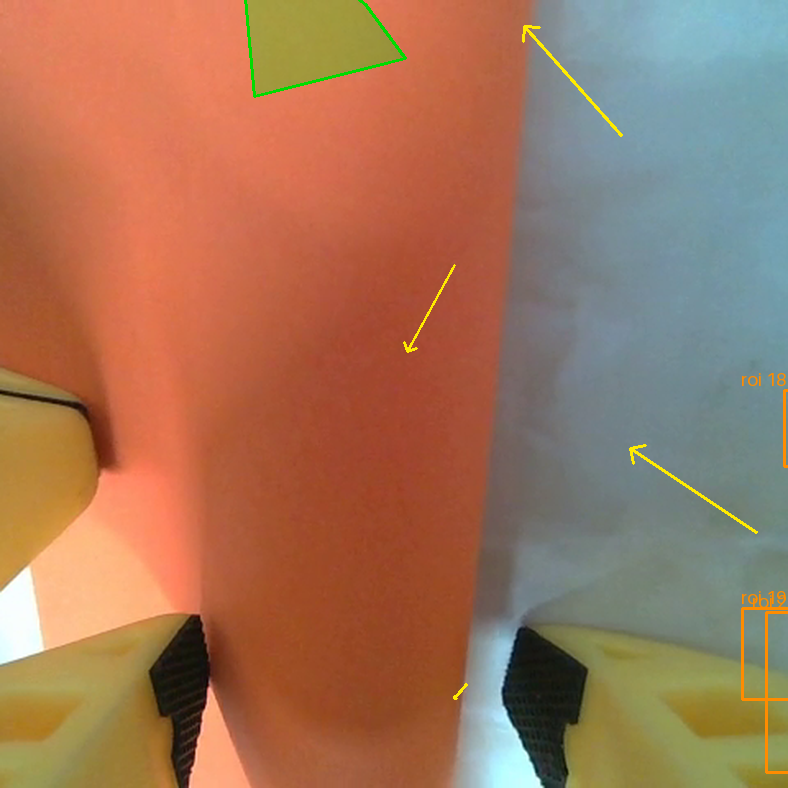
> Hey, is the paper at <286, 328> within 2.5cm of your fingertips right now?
Nope
